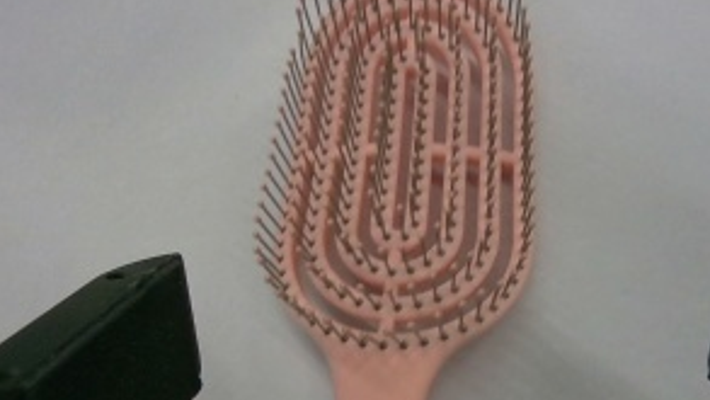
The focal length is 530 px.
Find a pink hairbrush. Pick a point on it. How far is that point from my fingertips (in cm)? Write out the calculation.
Where the fingertips would meet: at (457, 311), depth ~ 11.2 cm
Pink hairbrush: at (396, 219), depth ~ 15.3 cm
Forward = object depth - fingertip depth = 15.3 - 11.2 = 4.1 cm
Right of the fingertips ~ -1.4 cm
Down from the fingertips ~ -2.4 cm
Distance = sqrt(forward**2 + right**2 + down**2) = sqrt(4.1**2 + (-1.4)**2 + (-2.4)**2) = 5.0 cm
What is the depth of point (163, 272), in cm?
8.2
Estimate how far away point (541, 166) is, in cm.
15.9
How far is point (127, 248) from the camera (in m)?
0.163
